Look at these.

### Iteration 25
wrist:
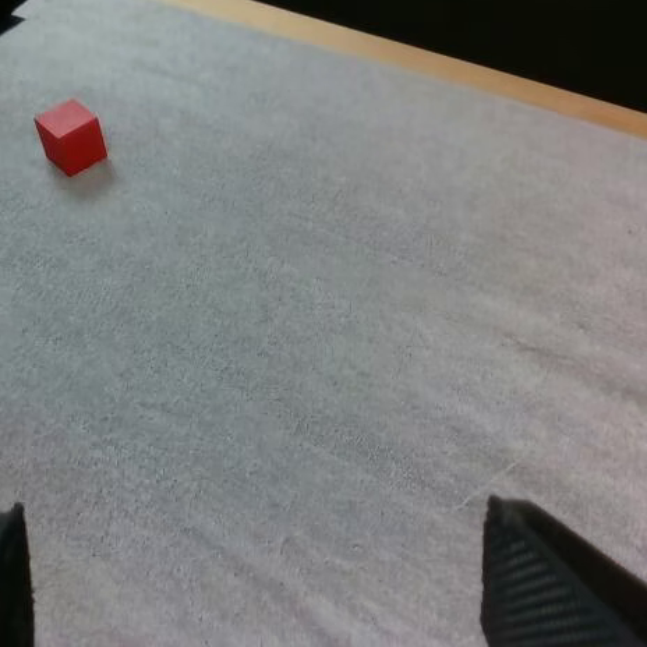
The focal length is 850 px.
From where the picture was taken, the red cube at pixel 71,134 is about 67 cm away.

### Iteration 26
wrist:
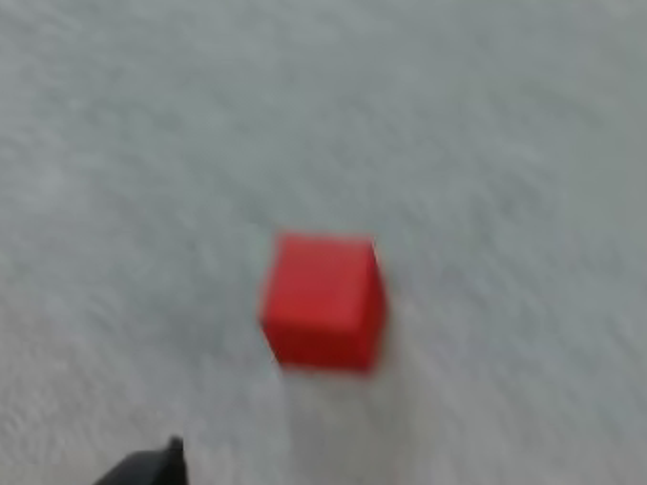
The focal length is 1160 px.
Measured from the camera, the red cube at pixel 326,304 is 44 cm away.
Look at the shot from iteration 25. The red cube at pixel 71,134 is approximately 5 cm in width.
